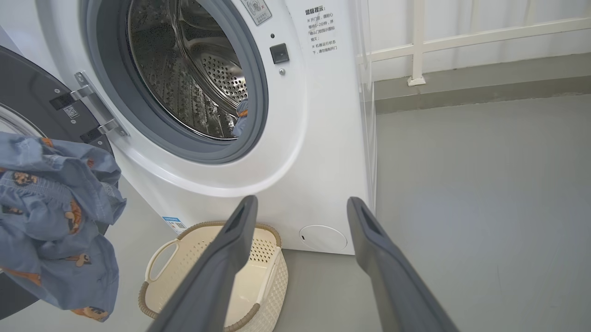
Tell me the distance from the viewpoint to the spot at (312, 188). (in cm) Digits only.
40.6
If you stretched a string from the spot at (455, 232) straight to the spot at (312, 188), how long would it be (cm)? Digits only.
36.9
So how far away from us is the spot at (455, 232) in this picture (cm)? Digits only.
50.8
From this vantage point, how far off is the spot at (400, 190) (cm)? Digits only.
65.0
